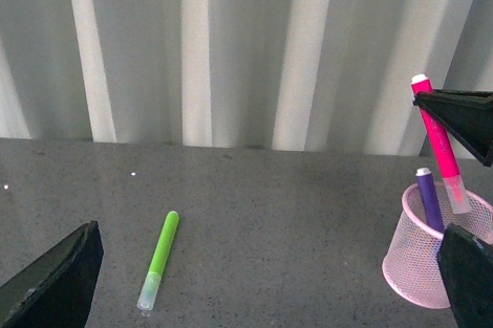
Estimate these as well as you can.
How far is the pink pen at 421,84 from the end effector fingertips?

Roughly 29.3 centimeters.

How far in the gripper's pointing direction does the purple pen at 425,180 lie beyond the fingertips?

Roughly 26.7 centimeters.

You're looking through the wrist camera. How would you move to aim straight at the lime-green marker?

8.5 centimeters to the left and 25.1 centimeters down.

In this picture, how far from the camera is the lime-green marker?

Roughly 41.1 centimeters.

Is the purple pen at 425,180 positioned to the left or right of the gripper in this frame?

Right.

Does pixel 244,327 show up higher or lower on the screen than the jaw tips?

Lower.

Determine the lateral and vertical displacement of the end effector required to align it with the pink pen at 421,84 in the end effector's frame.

15.0 centimeters to the right and 5.3 centimeters down.

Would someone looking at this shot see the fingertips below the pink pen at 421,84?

Yes.

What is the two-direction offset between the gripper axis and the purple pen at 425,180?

18.7 centimeters to the right and 16.1 centimeters down.

